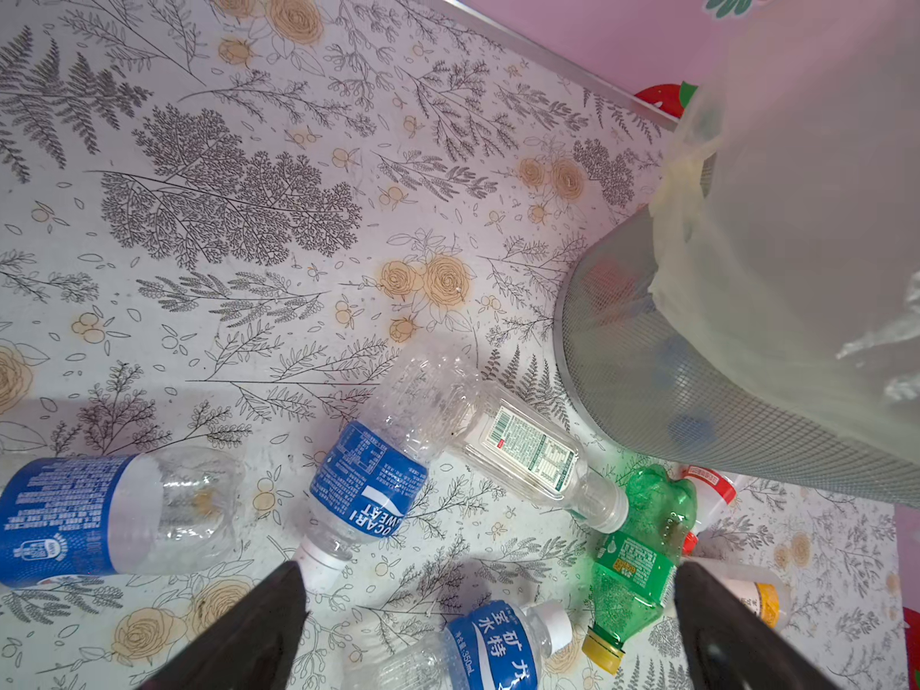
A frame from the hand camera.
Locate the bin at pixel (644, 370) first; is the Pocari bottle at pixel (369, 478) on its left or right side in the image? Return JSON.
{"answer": "left"}

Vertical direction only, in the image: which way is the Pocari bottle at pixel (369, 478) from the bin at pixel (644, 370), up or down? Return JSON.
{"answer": "down"}

